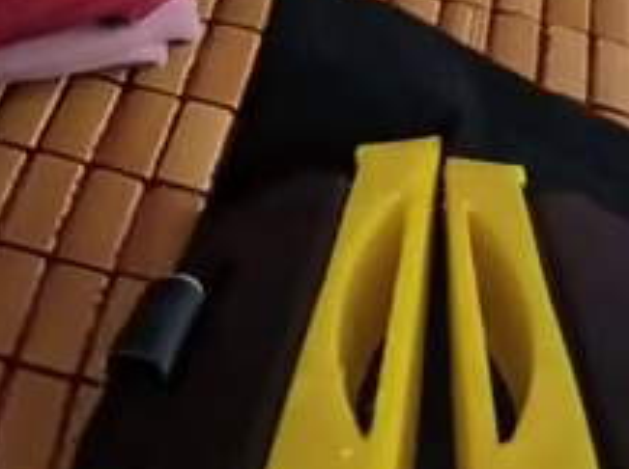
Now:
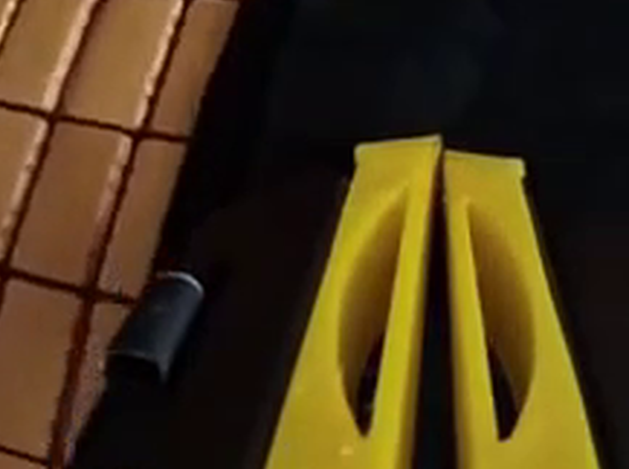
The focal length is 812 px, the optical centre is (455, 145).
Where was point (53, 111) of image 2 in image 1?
out of view
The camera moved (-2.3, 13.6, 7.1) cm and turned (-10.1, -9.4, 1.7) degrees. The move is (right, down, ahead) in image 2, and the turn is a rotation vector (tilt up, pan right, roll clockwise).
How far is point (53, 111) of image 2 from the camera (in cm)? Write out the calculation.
Match in image 1: out of view, so can't triangulate
Depth ≈ 23.1 cm
